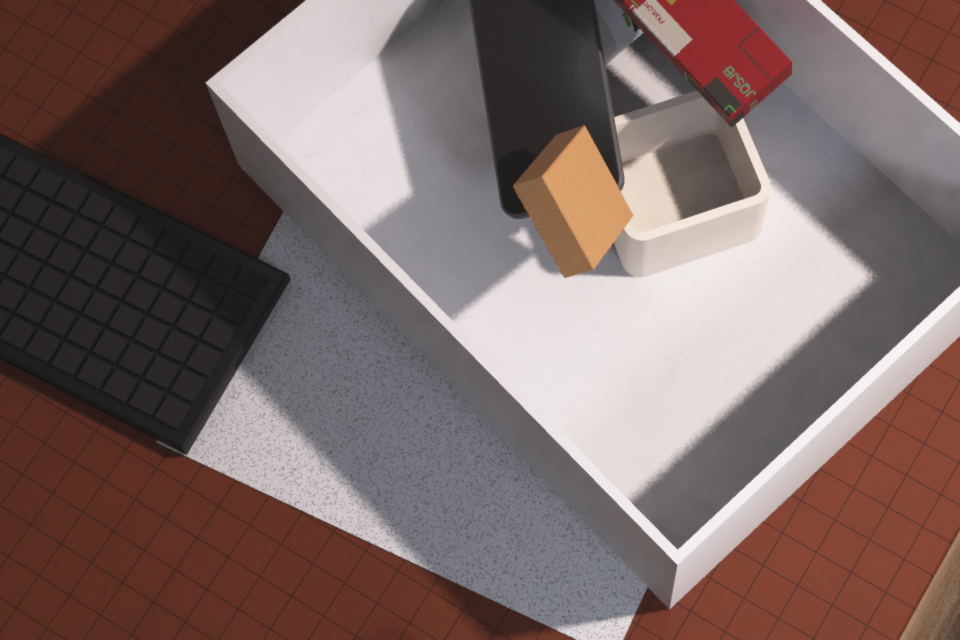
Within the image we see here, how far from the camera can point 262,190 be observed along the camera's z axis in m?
1.301

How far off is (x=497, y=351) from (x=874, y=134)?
0.270 meters

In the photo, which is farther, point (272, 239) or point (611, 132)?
point (272, 239)

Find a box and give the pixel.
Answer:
(573, 201)

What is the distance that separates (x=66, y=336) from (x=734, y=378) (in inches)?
16.42

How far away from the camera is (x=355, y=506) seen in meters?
1.226

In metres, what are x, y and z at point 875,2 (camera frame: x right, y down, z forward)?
(0.261, -0.209, 1.323)

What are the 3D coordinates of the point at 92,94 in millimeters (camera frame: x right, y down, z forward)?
(-257, -149, 1331)

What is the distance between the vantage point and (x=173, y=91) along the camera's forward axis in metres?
1.328

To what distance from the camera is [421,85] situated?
1317 mm

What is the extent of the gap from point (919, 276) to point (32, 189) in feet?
1.857

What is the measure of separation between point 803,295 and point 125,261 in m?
0.427

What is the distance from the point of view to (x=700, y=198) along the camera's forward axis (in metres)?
1.276

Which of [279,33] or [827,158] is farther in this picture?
[827,158]

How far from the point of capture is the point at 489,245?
1.276 meters

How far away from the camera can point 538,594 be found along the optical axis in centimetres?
120.1

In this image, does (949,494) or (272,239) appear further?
(272,239)

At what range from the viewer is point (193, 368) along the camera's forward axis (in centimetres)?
124.3
